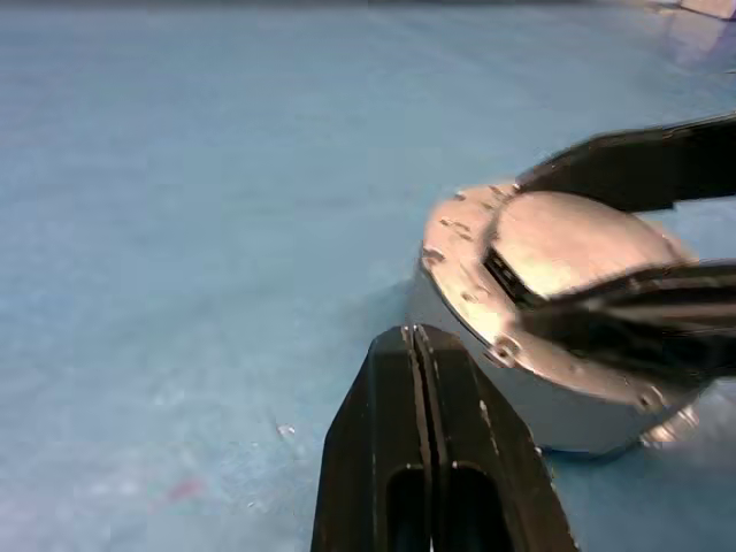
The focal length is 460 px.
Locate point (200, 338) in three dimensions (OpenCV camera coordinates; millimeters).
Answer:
(-50, 18, 134)

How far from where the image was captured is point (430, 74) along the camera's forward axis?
317 millimetres

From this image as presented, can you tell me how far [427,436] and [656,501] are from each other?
9.7 centimetres

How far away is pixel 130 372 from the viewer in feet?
0.402

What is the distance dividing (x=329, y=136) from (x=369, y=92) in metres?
0.064

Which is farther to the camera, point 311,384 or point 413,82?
point 413,82

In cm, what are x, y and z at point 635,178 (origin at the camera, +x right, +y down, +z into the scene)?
(7.8, -2.9, 13.1)

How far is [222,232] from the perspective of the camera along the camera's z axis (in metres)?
0.166

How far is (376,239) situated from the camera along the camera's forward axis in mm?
177

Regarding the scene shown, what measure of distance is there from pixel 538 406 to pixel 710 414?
0.082 metres

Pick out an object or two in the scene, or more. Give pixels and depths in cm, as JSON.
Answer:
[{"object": "motor housing", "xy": [541, 397], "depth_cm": 10.4}]

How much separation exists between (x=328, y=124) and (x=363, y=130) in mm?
19

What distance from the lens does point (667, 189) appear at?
131 mm

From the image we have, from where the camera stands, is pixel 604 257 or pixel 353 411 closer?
pixel 353 411

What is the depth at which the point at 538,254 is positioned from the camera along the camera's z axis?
0.118m

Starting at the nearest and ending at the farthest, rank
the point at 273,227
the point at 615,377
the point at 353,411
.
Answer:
the point at 353,411, the point at 615,377, the point at 273,227

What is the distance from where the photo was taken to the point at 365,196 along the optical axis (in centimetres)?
19.7

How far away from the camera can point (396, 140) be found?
235mm
